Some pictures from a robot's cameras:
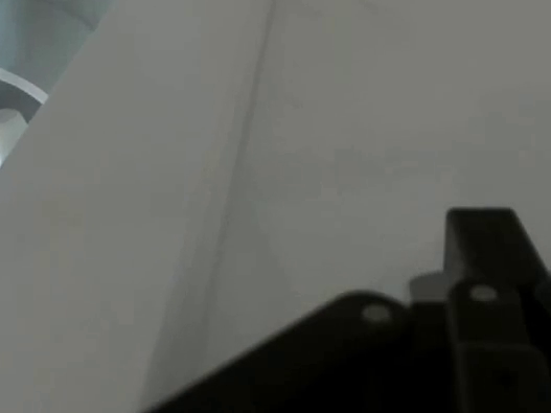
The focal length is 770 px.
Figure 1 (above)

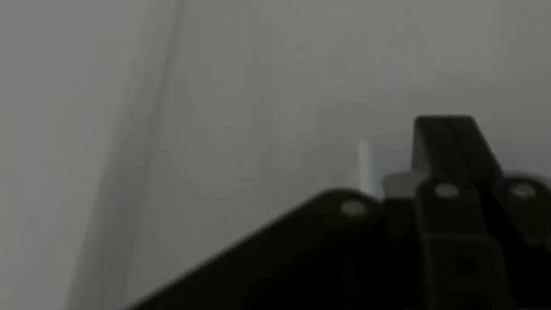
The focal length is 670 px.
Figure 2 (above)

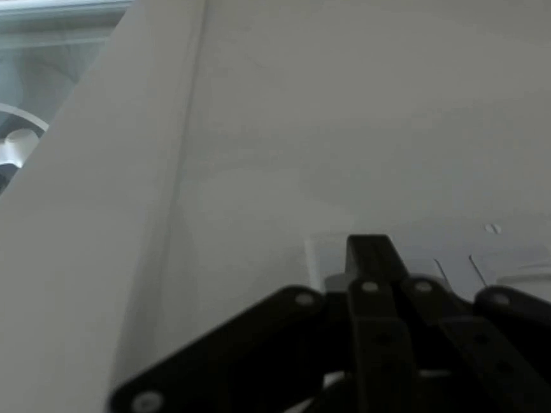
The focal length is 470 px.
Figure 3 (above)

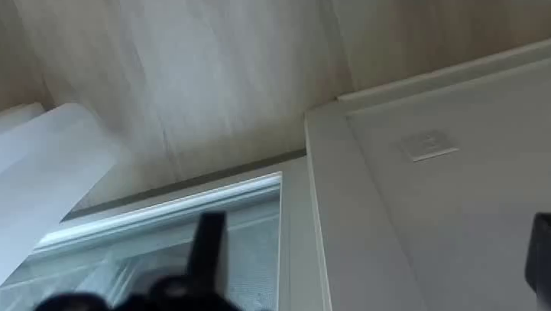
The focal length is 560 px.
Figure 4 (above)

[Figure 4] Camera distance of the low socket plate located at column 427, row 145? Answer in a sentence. The camera is 85 cm from the low socket plate located at column 427, row 145.
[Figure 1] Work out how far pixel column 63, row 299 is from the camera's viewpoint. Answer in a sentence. I'd say 21 cm.
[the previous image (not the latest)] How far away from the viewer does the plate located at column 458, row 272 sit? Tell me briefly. Depth: 18 cm.
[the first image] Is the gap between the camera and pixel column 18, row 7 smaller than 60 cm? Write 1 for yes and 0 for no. 0
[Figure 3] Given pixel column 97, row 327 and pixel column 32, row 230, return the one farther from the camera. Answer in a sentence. Pixel column 32, row 230 is more distant.
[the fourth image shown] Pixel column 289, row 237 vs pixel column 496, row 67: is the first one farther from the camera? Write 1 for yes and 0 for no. 0
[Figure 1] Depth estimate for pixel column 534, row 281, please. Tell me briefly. Close to 13 cm.
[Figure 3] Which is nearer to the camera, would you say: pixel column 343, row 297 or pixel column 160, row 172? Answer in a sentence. Pixel column 343, row 297 is closest.
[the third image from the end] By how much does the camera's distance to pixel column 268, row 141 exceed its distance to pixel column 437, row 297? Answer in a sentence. Pixel column 268, row 141 sits 11 cm further back.
